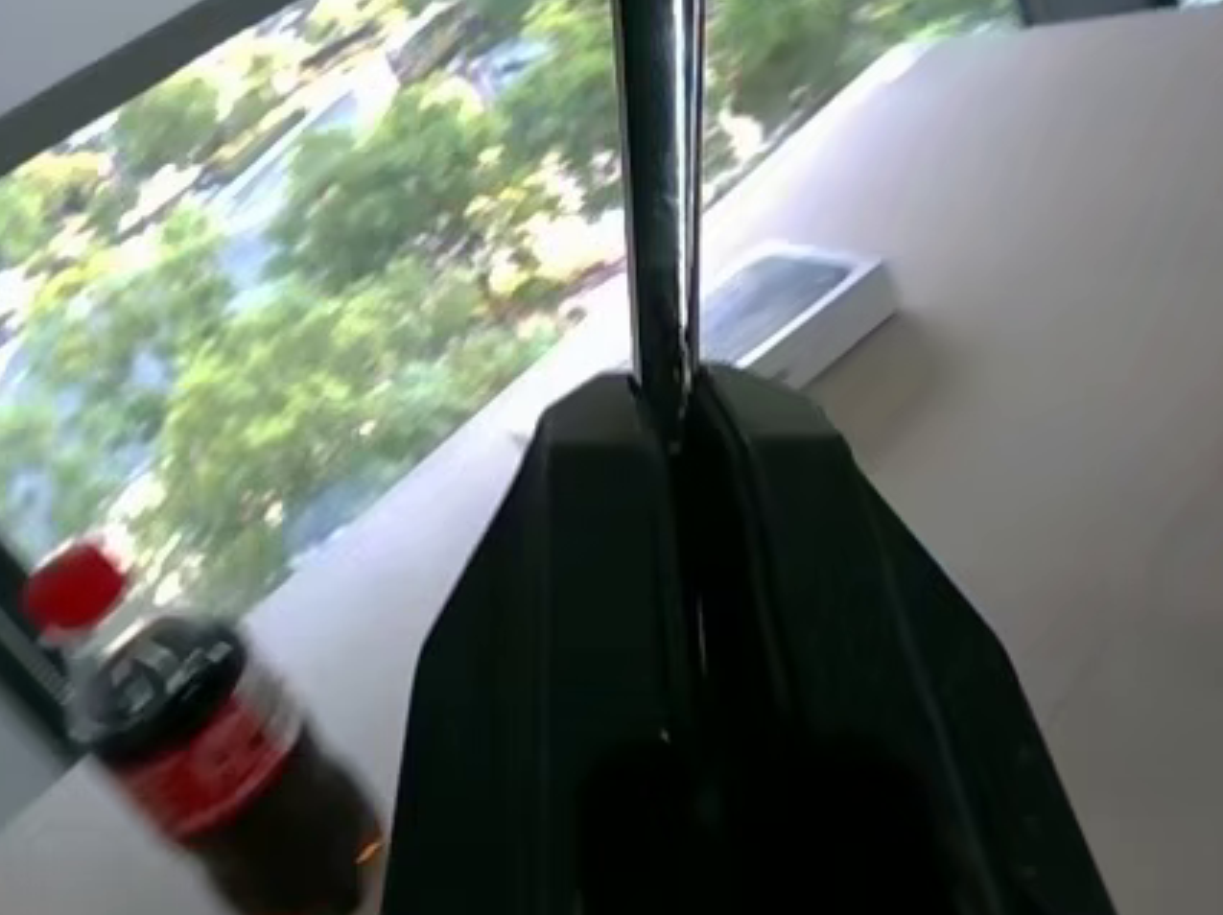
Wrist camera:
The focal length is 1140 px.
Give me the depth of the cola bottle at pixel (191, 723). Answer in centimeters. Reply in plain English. The estimated depth of the cola bottle at pixel (191, 723) from the camera is 33.2 cm.
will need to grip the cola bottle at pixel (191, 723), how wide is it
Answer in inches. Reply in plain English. A gripper closing on the cola bottle at pixel (191, 723) needs an opening of about 2.1 in.
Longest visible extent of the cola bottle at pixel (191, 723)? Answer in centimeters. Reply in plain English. At its longest, the cola bottle at pixel (191, 723) measures roughly 14.5 cm.
